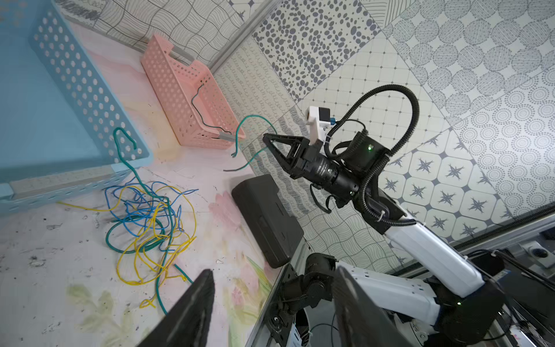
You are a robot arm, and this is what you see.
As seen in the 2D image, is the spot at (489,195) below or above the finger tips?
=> Above.
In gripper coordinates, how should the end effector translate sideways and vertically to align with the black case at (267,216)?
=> Left: 1.6 centimetres, down: 25.1 centimetres.
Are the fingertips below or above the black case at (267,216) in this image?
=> Below.
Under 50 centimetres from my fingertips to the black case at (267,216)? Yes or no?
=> Yes.
